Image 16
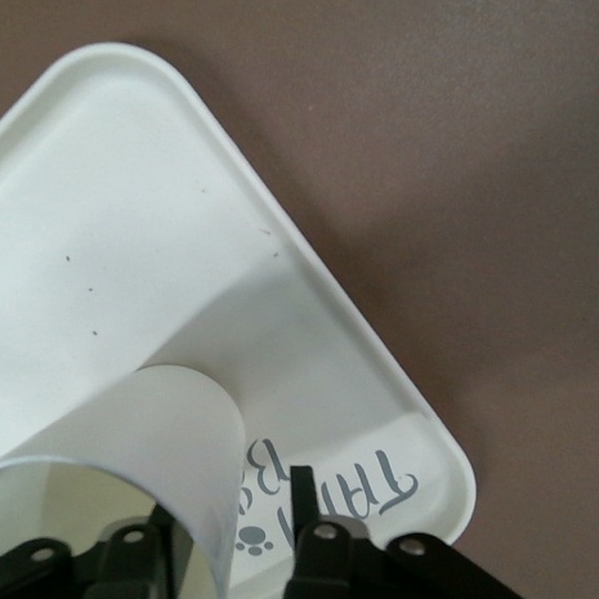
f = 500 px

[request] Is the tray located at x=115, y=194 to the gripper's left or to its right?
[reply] left
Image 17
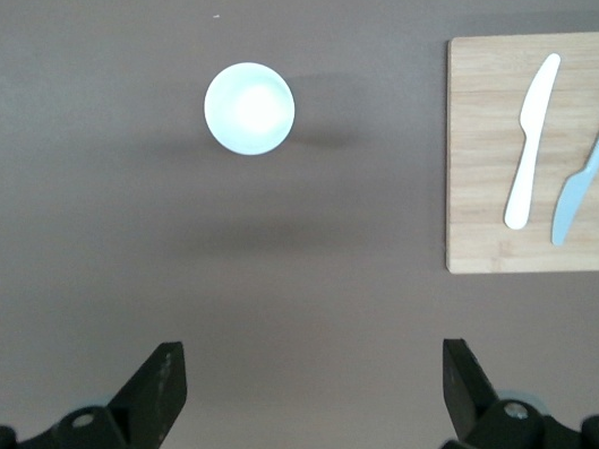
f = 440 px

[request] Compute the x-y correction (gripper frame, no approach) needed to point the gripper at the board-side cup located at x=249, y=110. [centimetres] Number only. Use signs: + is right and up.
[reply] (-6.9, 10.2)
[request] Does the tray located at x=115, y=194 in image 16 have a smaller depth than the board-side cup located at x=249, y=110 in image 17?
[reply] Yes
